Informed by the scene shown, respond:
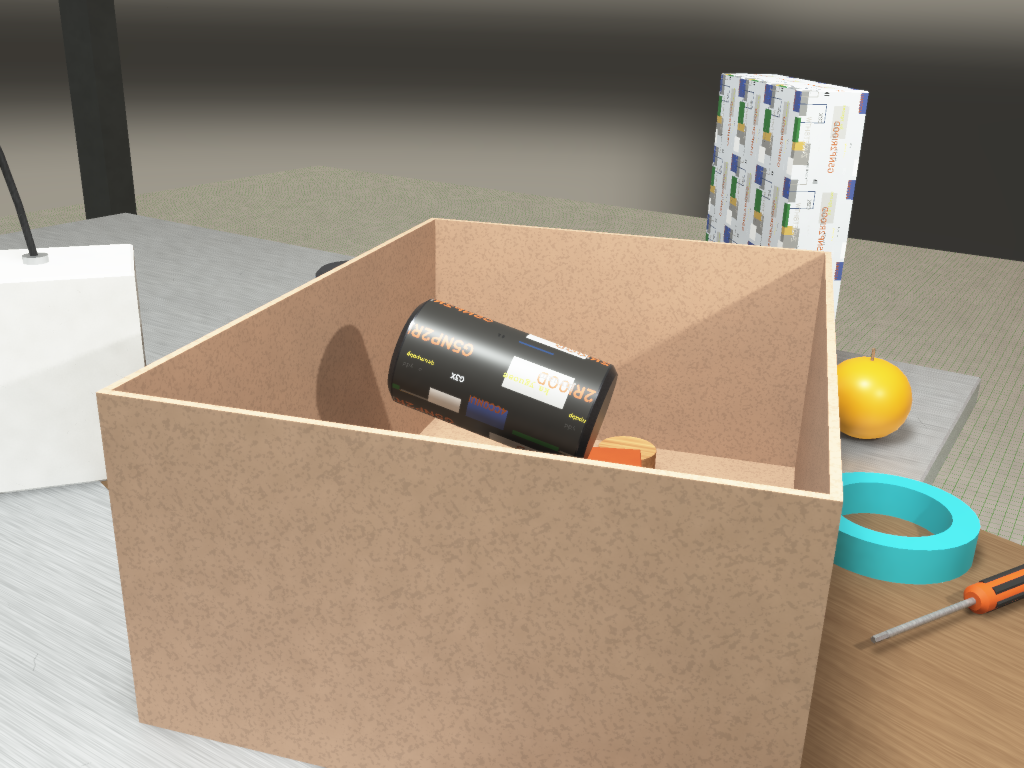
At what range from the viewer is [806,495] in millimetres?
344

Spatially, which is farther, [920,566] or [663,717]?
[920,566]

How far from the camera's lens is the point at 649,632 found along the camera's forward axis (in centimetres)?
37.9

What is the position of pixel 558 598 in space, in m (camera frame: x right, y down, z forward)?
(0.018, 0.083, 0.386)

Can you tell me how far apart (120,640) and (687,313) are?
0.442 metres

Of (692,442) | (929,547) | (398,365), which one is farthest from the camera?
(692,442)

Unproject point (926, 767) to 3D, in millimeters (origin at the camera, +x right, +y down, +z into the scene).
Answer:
(193, 178, 461)

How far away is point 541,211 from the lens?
544.6 centimetres

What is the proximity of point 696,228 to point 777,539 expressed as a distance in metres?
4.927

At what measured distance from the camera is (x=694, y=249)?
2.370 ft

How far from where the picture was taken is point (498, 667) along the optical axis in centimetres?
40.5

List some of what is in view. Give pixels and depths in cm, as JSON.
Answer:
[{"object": "screwdriver", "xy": [974, 599], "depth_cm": 57.6}]

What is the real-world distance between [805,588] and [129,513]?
0.283 meters

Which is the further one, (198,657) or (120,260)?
(120,260)

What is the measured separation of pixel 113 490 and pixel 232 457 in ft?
0.214

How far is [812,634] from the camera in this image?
1.181 feet

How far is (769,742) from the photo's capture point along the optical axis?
1.248ft

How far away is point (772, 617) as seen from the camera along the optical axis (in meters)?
0.362
